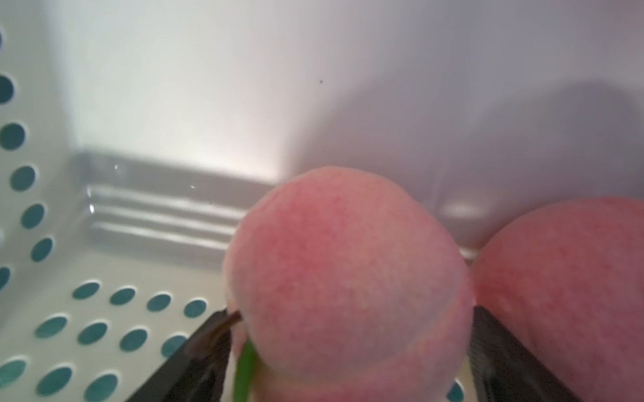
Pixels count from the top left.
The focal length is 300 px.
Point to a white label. I can't find the white label in this picture.
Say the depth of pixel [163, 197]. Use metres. 0.131 m
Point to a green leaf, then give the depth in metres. [243, 392], 0.089 m
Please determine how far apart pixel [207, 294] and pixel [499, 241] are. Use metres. 0.118 m
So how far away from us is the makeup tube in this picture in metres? I can't find the makeup tube in this picture.
